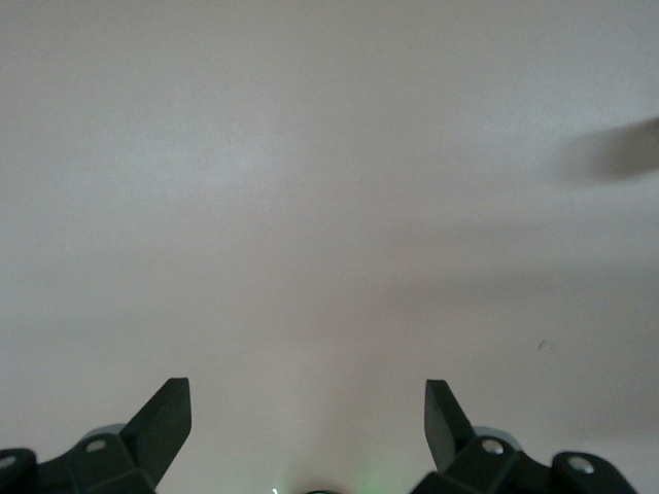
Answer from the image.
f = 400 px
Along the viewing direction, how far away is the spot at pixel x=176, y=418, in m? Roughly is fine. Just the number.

0.14

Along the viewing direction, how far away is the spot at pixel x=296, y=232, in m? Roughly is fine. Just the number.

0.62

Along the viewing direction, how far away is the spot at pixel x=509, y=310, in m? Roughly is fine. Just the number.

0.63

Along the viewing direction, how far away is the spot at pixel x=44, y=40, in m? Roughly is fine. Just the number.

0.59

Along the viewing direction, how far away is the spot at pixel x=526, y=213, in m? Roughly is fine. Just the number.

0.61

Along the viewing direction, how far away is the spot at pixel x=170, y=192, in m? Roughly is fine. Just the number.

0.62

